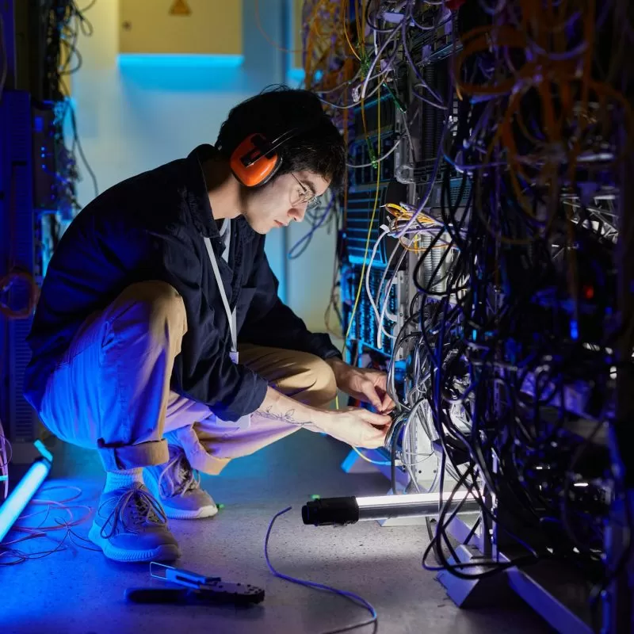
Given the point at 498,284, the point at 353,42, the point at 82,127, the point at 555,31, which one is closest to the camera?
the point at 555,31

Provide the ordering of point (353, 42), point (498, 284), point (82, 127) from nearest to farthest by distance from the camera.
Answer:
point (498, 284) < point (353, 42) < point (82, 127)

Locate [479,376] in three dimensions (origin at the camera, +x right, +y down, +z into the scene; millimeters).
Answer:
(276, 100, 1318)

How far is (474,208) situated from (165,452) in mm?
865

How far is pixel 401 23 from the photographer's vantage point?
1.50 meters

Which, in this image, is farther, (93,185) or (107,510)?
(93,185)

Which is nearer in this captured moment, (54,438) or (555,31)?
(555,31)

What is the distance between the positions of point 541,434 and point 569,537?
0.18 m

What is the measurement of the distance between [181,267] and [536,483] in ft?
2.87

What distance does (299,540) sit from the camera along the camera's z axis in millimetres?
1764

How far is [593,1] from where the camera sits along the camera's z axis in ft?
3.43

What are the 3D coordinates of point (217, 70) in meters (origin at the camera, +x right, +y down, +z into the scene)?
(-0.48, -1.18, 3.72)

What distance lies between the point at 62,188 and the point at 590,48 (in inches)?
81.6

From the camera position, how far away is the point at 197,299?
175 centimetres

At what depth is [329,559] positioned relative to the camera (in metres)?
1.67

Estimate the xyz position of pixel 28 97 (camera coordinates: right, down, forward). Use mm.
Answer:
(-857, -652, 2314)

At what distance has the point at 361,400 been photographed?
2.13 metres

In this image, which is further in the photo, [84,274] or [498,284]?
[84,274]

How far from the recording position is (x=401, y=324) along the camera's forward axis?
1.92 m

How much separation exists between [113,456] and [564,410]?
0.99 m

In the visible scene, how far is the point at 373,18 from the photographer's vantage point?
5.99 ft

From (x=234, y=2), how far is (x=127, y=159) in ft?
2.90

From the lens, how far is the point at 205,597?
4.84 ft
